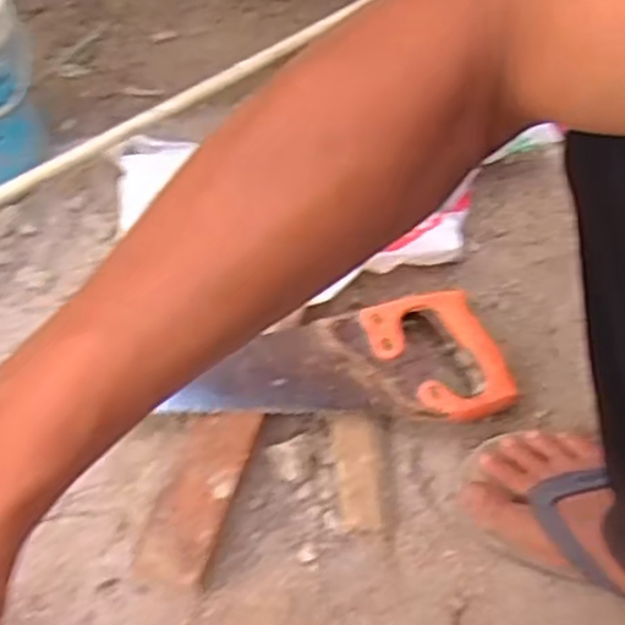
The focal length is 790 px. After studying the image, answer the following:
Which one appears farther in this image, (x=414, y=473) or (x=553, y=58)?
(x=414, y=473)

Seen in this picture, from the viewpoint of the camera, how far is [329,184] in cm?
27.1

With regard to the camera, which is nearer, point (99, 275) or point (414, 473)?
point (99, 275)

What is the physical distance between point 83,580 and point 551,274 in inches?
18.34

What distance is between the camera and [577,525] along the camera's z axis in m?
0.590

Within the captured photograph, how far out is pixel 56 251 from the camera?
75.7 cm

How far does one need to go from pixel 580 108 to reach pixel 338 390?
401 millimetres

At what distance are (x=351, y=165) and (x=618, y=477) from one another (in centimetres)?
29.5

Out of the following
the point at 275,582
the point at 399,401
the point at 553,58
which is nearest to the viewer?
the point at 553,58

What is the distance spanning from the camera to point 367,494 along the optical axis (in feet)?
2.011

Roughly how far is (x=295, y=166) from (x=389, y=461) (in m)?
0.405

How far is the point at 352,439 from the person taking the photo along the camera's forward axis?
0.640 meters

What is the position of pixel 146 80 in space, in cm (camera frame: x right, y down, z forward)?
(-19.1, -26.7, 88.8)

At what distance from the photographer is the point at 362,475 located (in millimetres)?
619

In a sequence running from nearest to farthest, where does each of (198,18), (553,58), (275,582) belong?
(553,58), (275,582), (198,18)

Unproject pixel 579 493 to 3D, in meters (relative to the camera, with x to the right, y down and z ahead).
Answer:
(0.197, 0.132, 0.600)

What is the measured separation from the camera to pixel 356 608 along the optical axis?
58.5 centimetres

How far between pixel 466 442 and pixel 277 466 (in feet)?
0.511

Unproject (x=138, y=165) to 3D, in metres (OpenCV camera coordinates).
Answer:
(-0.168, -0.143, 0.758)

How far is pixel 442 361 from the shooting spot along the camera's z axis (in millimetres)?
686

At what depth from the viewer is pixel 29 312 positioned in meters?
0.715

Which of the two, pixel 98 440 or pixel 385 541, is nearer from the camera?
pixel 98 440

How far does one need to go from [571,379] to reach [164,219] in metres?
0.497
